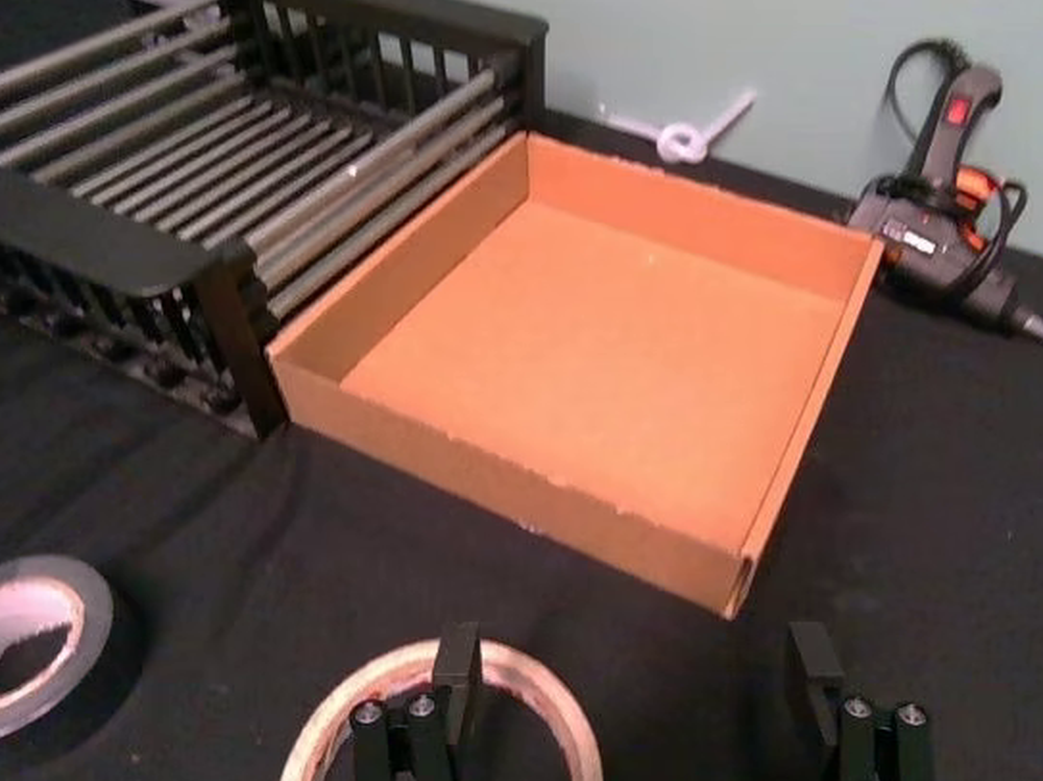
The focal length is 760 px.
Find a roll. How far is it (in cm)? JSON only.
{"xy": [50, 709], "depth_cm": 20.6}
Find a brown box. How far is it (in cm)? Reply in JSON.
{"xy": [596, 344], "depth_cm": 35.4}
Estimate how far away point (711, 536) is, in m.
0.286
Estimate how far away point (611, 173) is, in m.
0.399
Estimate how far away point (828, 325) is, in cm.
37.2
